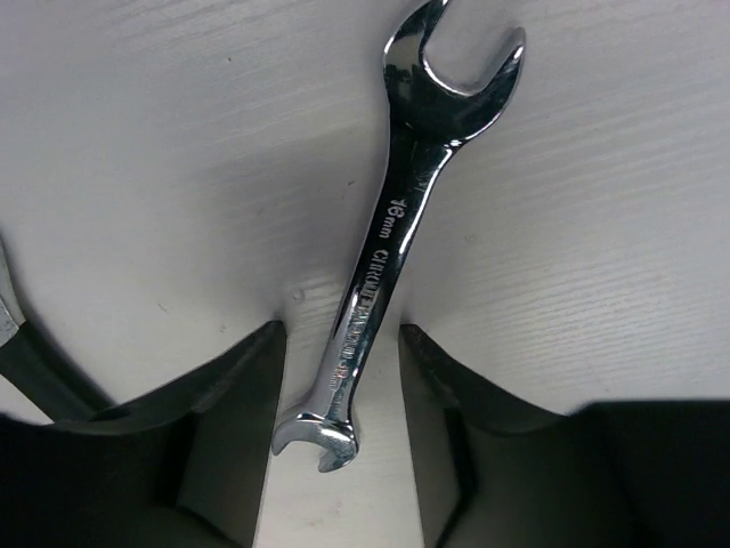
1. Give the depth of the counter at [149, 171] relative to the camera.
118mm
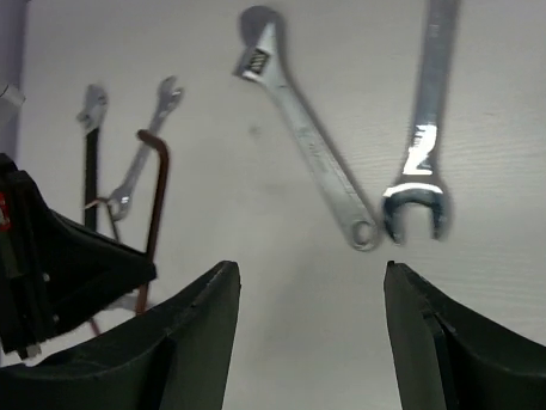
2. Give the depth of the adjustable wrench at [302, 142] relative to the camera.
379mm
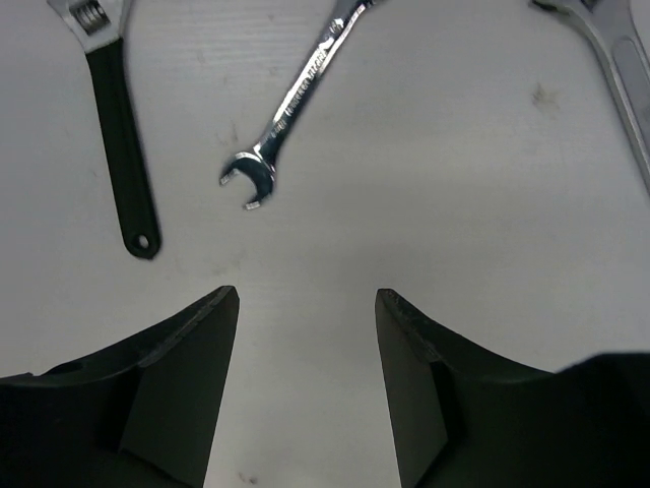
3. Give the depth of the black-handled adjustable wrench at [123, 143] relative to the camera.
243mm
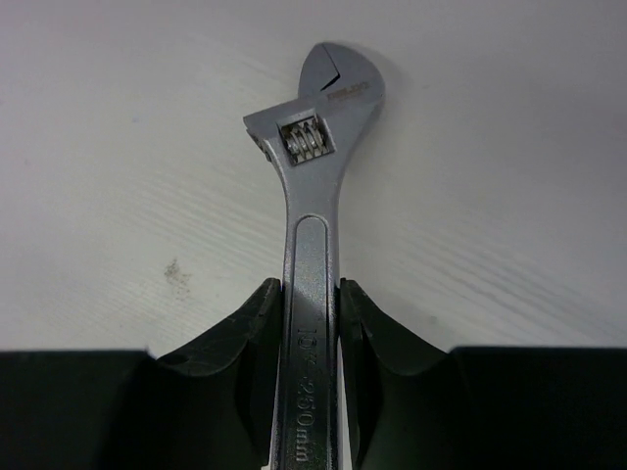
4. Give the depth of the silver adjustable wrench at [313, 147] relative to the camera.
159mm
